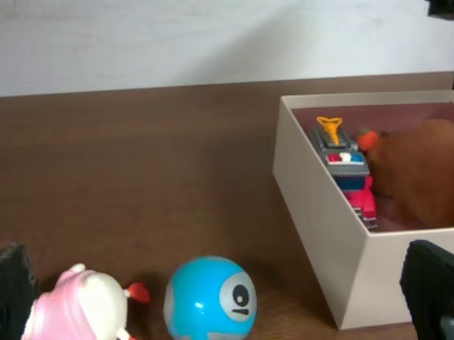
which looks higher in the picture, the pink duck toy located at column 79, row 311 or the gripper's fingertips The gripper's fingertips are higher in the picture.
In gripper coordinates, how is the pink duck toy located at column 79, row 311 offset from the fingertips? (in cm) Move the gripper 8.3 centimeters left, 12.6 centimeters down and 8.5 centimeters forward.
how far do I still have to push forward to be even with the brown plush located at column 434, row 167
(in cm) 20.9 centimeters or so.
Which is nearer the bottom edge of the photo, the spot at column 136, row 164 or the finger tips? The finger tips are closer to the bottom edge than the spot at column 136, row 164.
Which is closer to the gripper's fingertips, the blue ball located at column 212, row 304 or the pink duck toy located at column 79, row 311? The blue ball is nearest.
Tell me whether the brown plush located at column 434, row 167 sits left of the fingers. nope
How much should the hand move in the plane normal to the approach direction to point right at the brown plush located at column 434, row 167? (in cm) The in-plane displacement from the gripper axis to the brown plush located at column 434, row 167 amounts to 18.1 centimeters right and 10.4 centimeters down.
